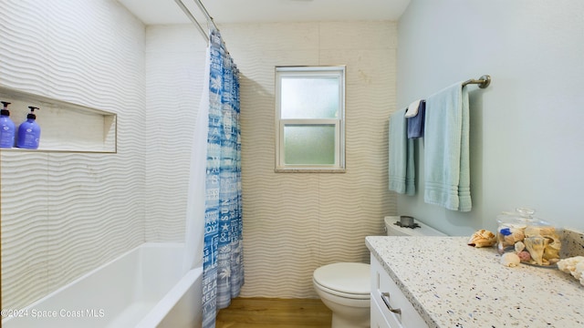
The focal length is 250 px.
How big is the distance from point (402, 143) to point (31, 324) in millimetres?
2238

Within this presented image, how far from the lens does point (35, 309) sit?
125cm

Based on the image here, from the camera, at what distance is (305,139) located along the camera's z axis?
2.11 m

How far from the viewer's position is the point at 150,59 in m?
2.04

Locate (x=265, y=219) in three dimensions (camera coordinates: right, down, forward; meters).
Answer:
(-0.21, 0.43, 2.00)

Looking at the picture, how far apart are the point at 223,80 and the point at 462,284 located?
4.86 feet

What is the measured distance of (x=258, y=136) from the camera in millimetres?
2012

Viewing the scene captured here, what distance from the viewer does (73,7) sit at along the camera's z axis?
4.84 feet

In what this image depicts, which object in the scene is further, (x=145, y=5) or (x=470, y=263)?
(x=145, y=5)

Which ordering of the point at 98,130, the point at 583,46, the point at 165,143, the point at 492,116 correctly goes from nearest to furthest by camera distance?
the point at 583,46 < the point at 492,116 < the point at 98,130 < the point at 165,143

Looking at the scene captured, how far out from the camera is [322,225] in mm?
1992

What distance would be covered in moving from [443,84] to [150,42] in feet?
7.02

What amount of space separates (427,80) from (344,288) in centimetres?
131

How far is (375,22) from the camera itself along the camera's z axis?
198cm

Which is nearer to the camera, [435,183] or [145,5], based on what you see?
[435,183]

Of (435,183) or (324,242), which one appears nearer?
(435,183)

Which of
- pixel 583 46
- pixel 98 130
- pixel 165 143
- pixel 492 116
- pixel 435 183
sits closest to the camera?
pixel 583 46

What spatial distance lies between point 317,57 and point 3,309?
2.34 metres

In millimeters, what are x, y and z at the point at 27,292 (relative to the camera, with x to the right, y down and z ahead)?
(-1307, 639, 1257)

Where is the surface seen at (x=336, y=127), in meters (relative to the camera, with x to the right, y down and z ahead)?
(0.36, -0.30, 2.08)

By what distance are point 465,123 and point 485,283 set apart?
715mm

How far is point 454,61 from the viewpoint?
50.5 inches

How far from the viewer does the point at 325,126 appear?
2.11m
